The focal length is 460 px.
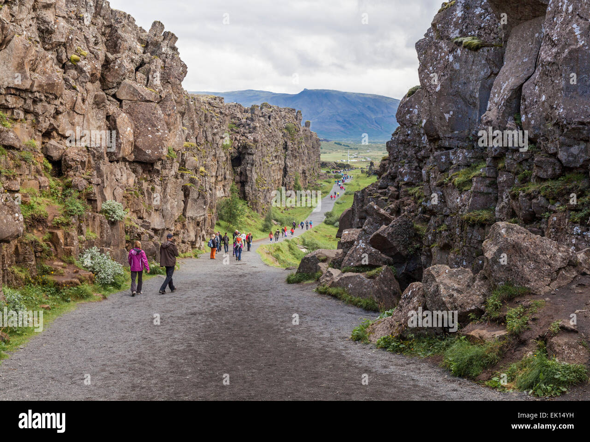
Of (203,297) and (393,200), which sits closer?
(203,297)

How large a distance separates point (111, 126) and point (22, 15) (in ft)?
26.7

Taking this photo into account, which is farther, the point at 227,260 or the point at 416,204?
the point at 227,260

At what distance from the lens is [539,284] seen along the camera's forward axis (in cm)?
1103

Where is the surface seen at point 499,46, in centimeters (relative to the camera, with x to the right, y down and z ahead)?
(836, -718, 1887)

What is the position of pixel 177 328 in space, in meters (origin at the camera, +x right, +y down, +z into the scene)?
(-3.76, 3.44, 14.79)

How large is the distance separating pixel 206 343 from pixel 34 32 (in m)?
20.8

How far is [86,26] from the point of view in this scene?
96.5ft

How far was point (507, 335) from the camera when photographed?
10.0m

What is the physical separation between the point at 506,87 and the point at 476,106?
3083mm

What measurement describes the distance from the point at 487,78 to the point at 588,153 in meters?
7.37

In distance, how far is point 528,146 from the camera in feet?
50.5

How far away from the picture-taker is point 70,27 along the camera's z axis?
88.4 feet

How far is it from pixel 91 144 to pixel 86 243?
25.7 feet

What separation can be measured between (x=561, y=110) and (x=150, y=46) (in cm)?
3318

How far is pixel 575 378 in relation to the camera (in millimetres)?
8183

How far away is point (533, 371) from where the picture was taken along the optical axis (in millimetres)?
8629

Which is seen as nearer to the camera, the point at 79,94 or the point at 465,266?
the point at 465,266

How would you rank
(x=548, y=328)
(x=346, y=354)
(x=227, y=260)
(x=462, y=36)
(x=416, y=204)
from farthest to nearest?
(x=227, y=260) → (x=416, y=204) → (x=462, y=36) → (x=346, y=354) → (x=548, y=328)

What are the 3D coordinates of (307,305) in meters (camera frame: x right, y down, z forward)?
(0.52, 3.63, 19.81)

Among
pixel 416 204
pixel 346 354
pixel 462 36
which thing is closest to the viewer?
pixel 346 354

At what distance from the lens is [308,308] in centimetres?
1917

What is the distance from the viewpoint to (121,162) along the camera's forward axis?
31.4m
